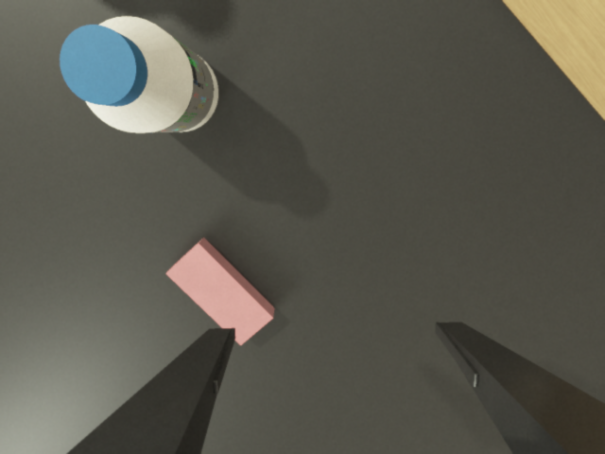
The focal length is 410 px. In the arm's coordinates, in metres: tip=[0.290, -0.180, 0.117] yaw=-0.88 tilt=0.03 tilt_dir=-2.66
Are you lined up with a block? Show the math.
Block: pixel (221, 290)
Spot straight below the gripper: (317, 229)
Error right in the image ~ -0.068 m
Error up in the image ~ -0.038 m
Image right, in the arm's axes = (cos(yaw), sin(yaw)) = (cos(-0.88), sin(-0.88)) = (0.637, -0.771)
Image up, in the arm's axes = (-sin(yaw), cos(yaw)) = (0.771, 0.637)
Move = error right * image right + error up * image up = -0.068 * (0.637, -0.771) + (-0.038) * (0.771, 0.637) = (-0.073, 0.028) m
Goal = tip + move = (0.290, -0.180) + (-0.073, 0.028) = (0.217, -0.152) m
Distance to move = sqrt((-0.073)**2 + 0.028**2) = 0.078 m
Lined up (within 0.02 m)? 0.078 >= 0.02, so no
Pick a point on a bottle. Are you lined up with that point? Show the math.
Bottle: pixel (138, 77)
Spot straight below the gripper: (317, 229)
Error right in the image ~ -0.076 m
Error up in the image ~ 0.093 m
Image right, in the arm's axes = (cos(yaw), sin(yaw)) = (cos(-0.88), sin(-0.88)) = (0.637, -0.771)
Image up, in the arm's axes = (-sin(yaw), cos(yaw)) = (0.771, 0.637)
Move = error right * image right + error up * image up = -0.076 * (0.637, -0.771) + 0.093 * (0.771, 0.637) = (0.023, 0.118) m
Goal = tip + move = (0.290, -0.180) + (0.023, 0.118) = (0.313, -0.062) m
Distance to move = sqrt(0.023**2 + 0.118**2) = 0.120 m
Lined up (within 0.02 m)? 0.120 >= 0.02, so no
